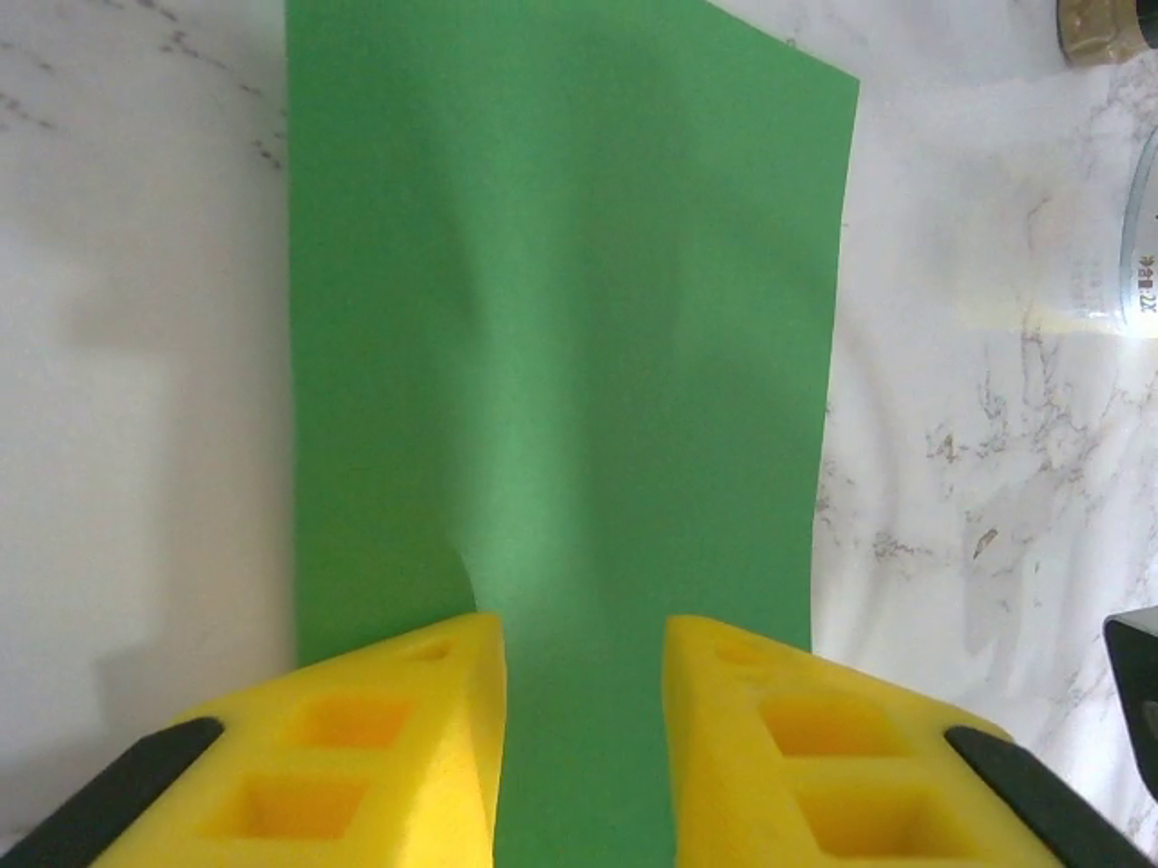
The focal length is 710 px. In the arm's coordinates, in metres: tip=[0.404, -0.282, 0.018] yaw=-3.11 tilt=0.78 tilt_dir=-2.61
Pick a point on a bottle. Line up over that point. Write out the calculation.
Bottle: pixel (1099, 31)
Going straight down, the gripper lands at: (554, 634)
Error right in the picture ~ 0.156 m
Error up in the picture ~ 0.112 m
Picture right, in the arm's axes = (cos(yaw), sin(yaw)) = (cos(-3.11), sin(-3.11)) = (-1.000, -0.032)
Picture up, in the arm's axes = (-sin(yaw), cos(yaw)) = (0.032, -1.000)
Move = error right * picture right + error up * picture up = 0.156 * (-1.000, -0.032) + 0.112 * (0.032, -1.000) = (-0.152, -0.117) m
Goal = tip + move = (0.404, -0.282) + (-0.152, -0.117) = (0.252, -0.399) m
Length of the move = sqrt((-0.152)**2 + (-0.117)**2) = 0.192 m
Lined up before moving (within 0.02 m)? 0.192 >= 0.02, so no
